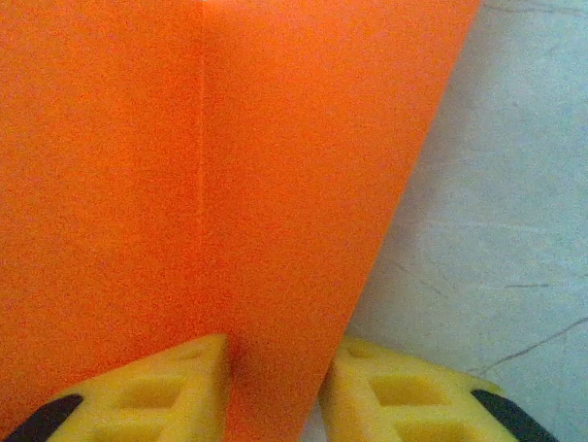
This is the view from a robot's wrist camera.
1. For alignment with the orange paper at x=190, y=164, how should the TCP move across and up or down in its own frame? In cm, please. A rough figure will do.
left 2 cm, up 4 cm
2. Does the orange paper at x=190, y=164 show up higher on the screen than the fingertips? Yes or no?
yes
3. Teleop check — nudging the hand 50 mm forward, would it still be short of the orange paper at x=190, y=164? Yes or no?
no
